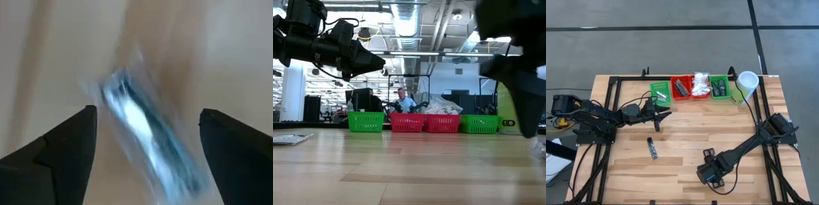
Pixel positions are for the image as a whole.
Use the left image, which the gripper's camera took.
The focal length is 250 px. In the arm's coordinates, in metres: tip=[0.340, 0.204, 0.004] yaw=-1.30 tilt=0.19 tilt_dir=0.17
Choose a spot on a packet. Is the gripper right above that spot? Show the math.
Packet: pixel (146, 131)
Going straight down, the gripper lands at: (145, 106)
Error right in the picture ~ 0.000 m
Error up in the picture ~ -0.014 m
Picture right, in the arm's axes = (cos(yaw), sin(yaw)) = (cos(-1.30), sin(-1.30)) = (0.267, -0.964)
Picture up, in the arm's axes = (-sin(yaw), cos(yaw)) = (0.964, 0.267)
Move = error right * picture right + error up * picture up = 0.000 * (0.267, -0.964) + (-0.014) * (0.964, 0.267) = (-0.013, -0.004) m
Target = tip + move = (0.340, 0.204) + (-0.013, -0.004) = (0.327, 0.200) m
Length of the move = sqrt((-0.013)**2 + (-0.004)**2) = 0.014 m
Lined up (within 0.02 m)? 0.014 < 0.02, so yes
